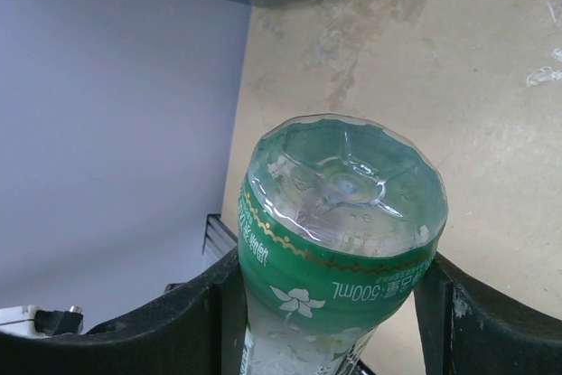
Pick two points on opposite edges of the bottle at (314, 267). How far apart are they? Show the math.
Actual size ≈ 5.3 cm
Endpoints: (241, 266), (425, 269)
Size in pixels = √((425 - 241)² + (269 - 266)²) = 184 px
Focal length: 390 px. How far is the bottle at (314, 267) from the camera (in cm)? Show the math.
Depth = focal length × actual size / size in pixels = 390 × 5.3 / 184 = 11.2 cm
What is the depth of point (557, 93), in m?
0.314
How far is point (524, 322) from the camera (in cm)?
7.5
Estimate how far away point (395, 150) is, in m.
0.123
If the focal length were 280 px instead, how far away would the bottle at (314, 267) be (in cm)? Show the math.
Depth = focal length × actual size / size in pixels = 280 × 5.3 / 184 = 8.1 cm
